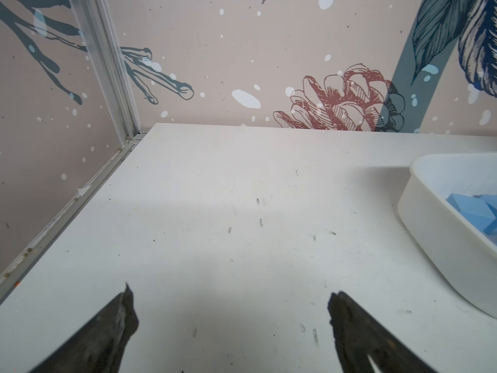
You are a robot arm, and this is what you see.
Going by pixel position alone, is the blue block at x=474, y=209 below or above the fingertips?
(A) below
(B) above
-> (B) above
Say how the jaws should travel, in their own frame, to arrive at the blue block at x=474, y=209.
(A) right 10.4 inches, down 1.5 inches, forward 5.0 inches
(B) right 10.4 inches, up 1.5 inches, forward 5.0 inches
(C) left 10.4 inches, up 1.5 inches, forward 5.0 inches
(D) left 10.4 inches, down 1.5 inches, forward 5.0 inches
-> (A) right 10.4 inches, down 1.5 inches, forward 5.0 inches
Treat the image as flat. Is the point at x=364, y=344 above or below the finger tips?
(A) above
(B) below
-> (B) below
